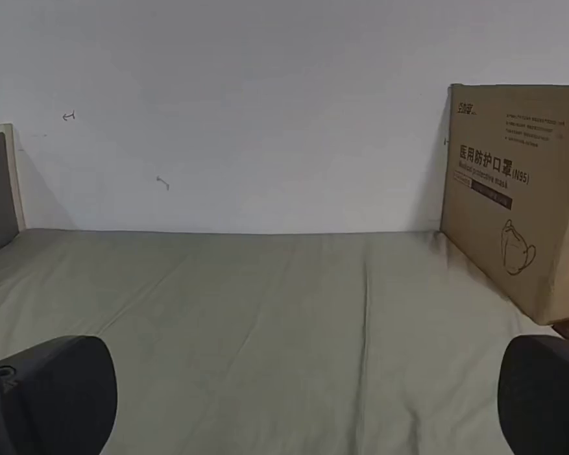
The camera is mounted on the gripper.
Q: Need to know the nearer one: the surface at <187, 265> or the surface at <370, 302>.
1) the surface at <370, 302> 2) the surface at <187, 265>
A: 1) the surface at <370, 302>
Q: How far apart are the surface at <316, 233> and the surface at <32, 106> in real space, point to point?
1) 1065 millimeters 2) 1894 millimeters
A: 1) 1065 millimeters
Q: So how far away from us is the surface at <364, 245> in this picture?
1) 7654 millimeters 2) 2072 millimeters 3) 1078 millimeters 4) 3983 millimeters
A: 3) 1078 millimeters
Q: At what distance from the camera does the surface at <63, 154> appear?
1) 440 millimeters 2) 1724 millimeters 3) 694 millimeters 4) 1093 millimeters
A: 4) 1093 millimeters
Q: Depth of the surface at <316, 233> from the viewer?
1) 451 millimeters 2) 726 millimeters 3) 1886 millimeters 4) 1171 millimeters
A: 4) 1171 millimeters
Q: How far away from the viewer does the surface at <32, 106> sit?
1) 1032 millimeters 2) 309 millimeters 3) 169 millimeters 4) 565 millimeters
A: 1) 1032 millimeters
